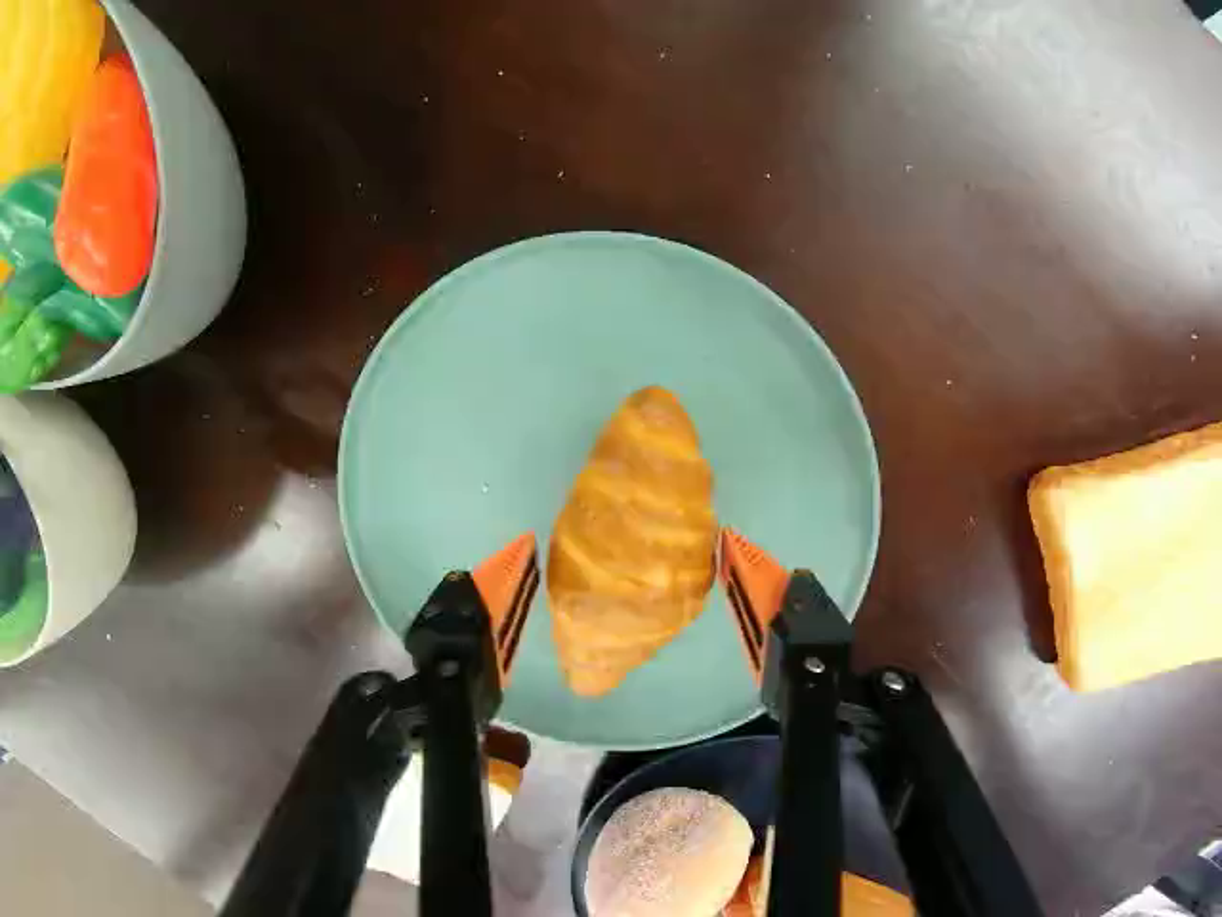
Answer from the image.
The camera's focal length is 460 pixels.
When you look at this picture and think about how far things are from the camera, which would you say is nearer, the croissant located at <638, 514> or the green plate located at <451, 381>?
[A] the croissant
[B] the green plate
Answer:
A
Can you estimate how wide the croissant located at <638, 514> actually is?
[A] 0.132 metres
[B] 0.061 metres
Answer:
B
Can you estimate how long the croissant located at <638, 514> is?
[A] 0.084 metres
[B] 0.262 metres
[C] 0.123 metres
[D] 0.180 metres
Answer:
C
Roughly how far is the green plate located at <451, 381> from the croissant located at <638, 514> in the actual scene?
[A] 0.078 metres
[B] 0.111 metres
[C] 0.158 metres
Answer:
B
